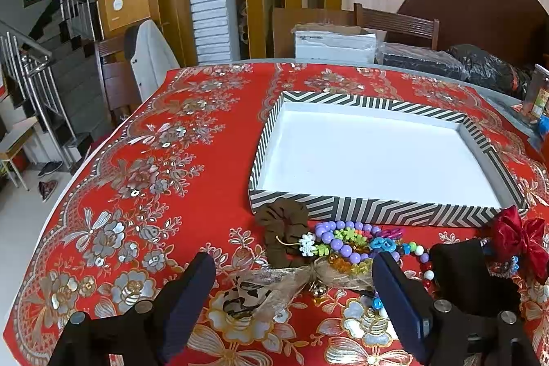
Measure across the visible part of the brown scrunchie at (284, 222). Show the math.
Actual size ≈ 3.8 cm
Edges: (263, 234), (309, 230)
Size in pixels = √((309 - 263)² + (234 - 230)²) = 46 px
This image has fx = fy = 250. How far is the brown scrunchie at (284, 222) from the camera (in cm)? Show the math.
Distance from the camera = focal length · actual size / size in pixels = 250 · 3.8 / 46 = 20.7 cm
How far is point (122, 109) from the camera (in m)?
1.059
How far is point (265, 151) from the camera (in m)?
0.294
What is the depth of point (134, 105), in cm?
105.2
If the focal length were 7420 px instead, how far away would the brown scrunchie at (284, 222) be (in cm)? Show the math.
Distance from the camera = focal length · actual size / size in pixels = 7420 · 3.8 / 46 = 613.0 cm
